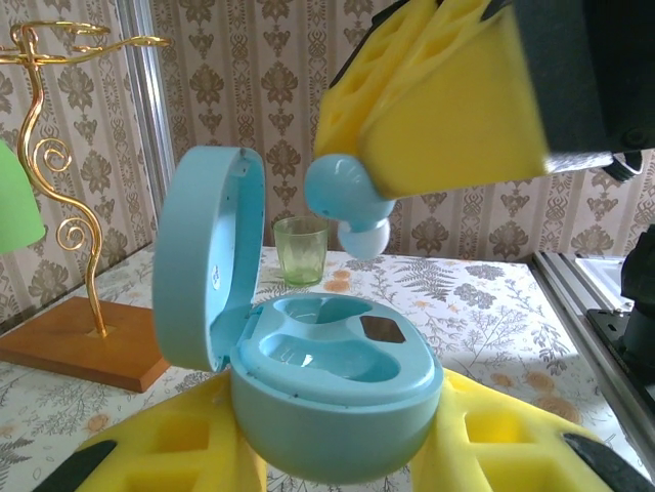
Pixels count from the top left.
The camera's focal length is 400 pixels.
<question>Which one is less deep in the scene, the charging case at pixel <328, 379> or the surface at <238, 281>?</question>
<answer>charging case at pixel <328, 379></answer>
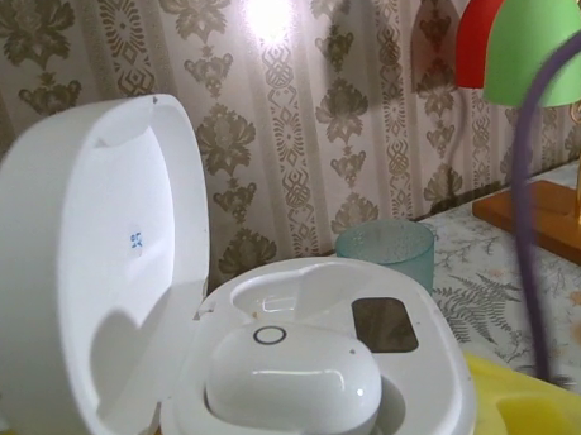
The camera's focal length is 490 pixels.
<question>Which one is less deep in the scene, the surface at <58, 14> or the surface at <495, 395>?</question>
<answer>surface at <495, 395></answer>
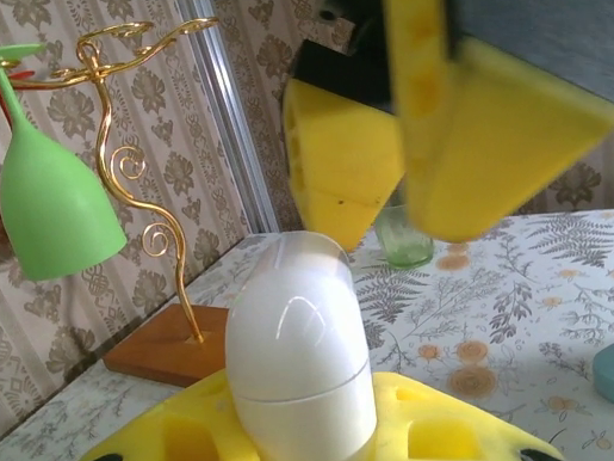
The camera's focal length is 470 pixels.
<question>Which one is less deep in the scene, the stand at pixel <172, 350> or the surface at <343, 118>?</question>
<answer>surface at <343, 118></answer>
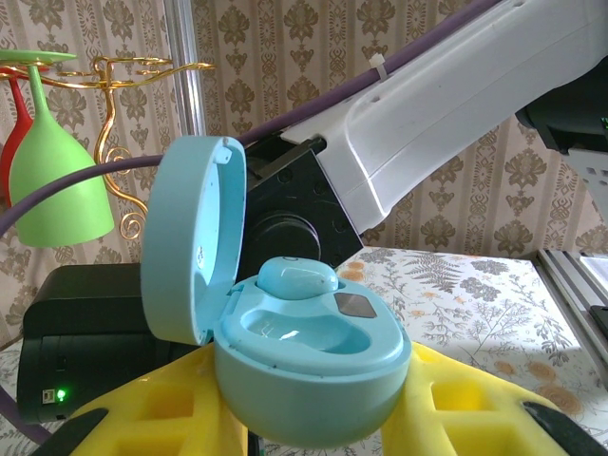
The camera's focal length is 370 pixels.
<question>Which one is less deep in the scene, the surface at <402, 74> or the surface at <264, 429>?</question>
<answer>surface at <264, 429></answer>
